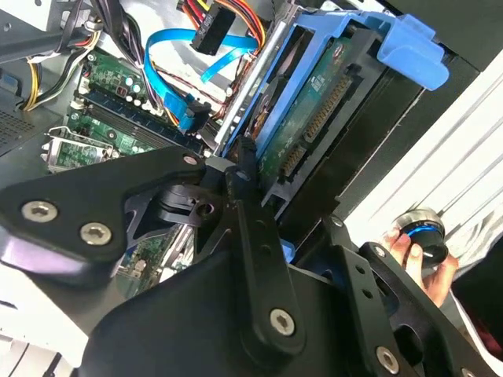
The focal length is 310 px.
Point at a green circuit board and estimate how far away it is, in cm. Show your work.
Location: (285, 151)
Edge pixels: (263, 188), (350, 43)
Size in pixels = sqrt((350 - 263)**2 + (188 - 43)**2) = 169 px
Real size ~ 6.0 cm
Depth = focal length * real size / size in pixels = 310 * 6.0 / 169 = 11.0 cm
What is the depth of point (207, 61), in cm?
33.1
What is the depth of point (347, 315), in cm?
7.6
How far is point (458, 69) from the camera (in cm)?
16.6
